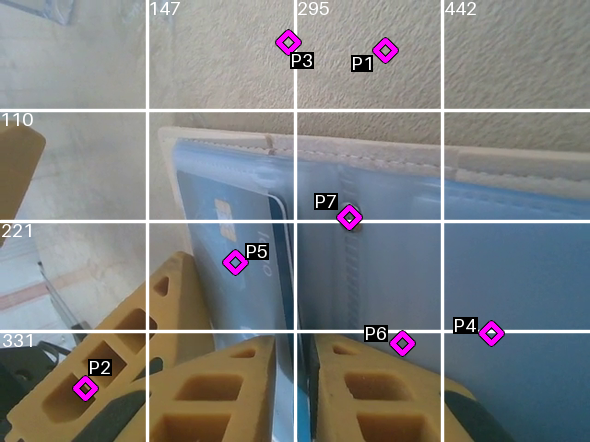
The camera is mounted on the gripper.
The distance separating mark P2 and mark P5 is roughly two inches.
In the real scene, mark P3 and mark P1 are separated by one inch, point to point.
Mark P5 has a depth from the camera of four inches.
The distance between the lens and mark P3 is three inches.
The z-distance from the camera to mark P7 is three inches.
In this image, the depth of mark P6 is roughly three inches.
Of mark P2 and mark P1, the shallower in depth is mark P1.
